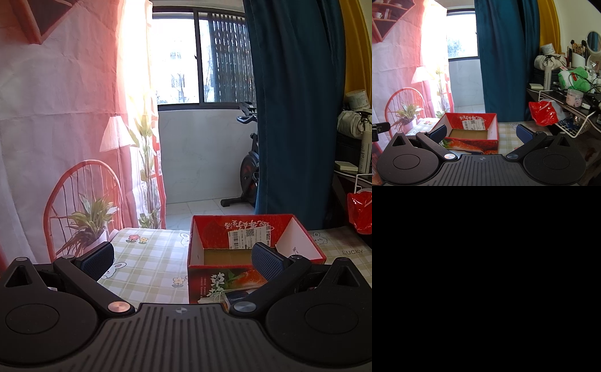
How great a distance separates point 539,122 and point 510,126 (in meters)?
0.236

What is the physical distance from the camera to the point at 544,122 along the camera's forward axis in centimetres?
45.0

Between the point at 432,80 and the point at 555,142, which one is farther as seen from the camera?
the point at 432,80

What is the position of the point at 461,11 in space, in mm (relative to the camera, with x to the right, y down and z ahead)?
(-446, -1941, 1725)

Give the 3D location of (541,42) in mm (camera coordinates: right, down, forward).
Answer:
(486, -462, 676)

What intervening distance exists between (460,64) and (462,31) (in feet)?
2.482

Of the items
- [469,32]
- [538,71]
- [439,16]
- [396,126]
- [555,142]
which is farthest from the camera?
[469,32]

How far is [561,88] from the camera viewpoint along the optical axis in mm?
509

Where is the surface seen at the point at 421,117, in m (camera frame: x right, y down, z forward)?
(-0.498, 0.143, 0.783)

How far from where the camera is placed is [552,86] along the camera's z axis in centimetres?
57.4

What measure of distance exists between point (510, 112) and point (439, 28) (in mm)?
1081

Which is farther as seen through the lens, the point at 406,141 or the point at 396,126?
the point at 396,126

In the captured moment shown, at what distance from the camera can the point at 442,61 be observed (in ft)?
3.475

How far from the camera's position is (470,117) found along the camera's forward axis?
0.604 m

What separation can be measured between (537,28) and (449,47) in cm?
190.0

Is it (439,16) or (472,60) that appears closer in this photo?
(439,16)

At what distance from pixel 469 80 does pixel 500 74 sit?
5.383 feet

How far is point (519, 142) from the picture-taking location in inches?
20.17

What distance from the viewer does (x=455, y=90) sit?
2.231 m

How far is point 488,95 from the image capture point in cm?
70.6

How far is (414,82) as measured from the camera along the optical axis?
2.264 ft

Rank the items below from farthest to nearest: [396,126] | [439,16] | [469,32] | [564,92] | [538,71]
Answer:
[469,32] → [439,16] → [538,71] → [396,126] → [564,92]

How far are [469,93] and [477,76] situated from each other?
0.406m
